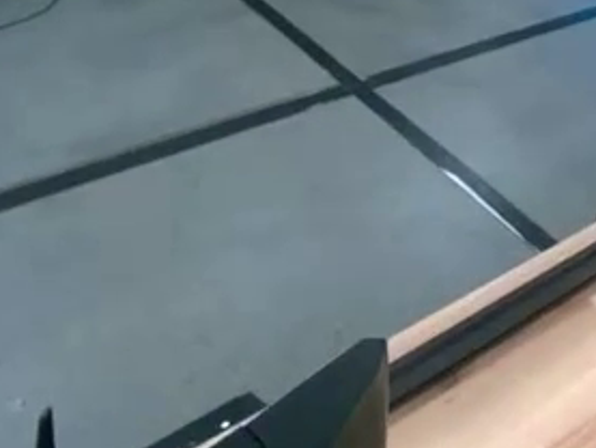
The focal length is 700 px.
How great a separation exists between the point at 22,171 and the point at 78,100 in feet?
1.146

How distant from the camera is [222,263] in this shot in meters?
1.732

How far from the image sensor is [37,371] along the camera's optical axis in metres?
1.527

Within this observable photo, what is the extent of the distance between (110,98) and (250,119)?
0.437 meters

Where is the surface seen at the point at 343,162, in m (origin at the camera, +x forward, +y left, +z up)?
(2.019, -0.136, 0.175)

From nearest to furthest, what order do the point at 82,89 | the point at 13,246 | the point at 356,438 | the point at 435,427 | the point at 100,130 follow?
the point at 356,438
the point at 435,427
the point at 13,246
the point at 100,130
the point at 82,89

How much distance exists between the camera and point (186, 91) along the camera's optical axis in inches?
90.59

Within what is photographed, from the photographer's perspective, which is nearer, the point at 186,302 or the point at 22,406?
the point at 22,406

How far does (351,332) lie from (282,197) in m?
0.495

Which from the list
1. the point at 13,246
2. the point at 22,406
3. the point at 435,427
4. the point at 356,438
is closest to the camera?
the point at 356,438

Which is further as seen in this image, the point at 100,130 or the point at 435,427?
the point at 100,130

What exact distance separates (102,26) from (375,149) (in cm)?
115.9

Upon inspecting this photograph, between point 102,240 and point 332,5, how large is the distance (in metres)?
1.432

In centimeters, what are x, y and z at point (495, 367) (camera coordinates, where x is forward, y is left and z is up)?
(43.6, -12.8, -9.3)

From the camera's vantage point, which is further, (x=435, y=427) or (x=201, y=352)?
(x=201, y=352)

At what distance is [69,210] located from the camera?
1896 millimetres

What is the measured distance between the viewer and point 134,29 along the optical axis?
8.577 ft

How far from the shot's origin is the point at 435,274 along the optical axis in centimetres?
168.3

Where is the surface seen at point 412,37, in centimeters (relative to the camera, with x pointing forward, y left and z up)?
(257.1, -42.7, 69.4)

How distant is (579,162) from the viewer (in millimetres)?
2010

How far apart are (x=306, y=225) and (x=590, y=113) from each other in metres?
1.090

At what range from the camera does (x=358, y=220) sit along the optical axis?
1837 millimetres

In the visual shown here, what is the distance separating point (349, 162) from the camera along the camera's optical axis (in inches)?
79.46
